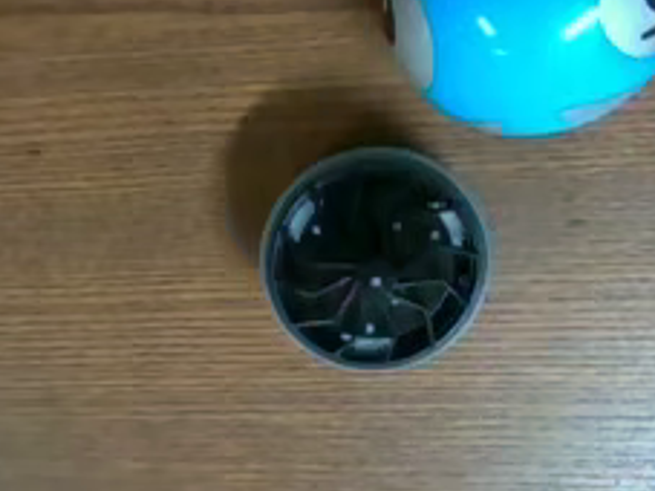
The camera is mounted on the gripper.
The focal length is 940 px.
Question: What is the depth value of the spot at x=131, y=284? Tell me briefly.
Answer: In camera coordinates, the spot at x=131, y=284 has a depth of 24.4 cm.

Question: What is the depth value of the spot at x=618, y=235? Tell me briefly.
Answer: In camera coordinates, the spot at x=618, y=235 has a depth of 24.2 cm.

Question: What is the depth value of the spot at x=561, y=411? Tell me briefly.
Answer: In camera coordinates, the spot at x=561, y=411 has a depth of 25.1 cm.

Question: What is the depth value of the spot at x=76, y=345? Tell me briefly.
Answer: In camera coordinates, the spot at x=76, y=345 has a depth of 24.7 cm.

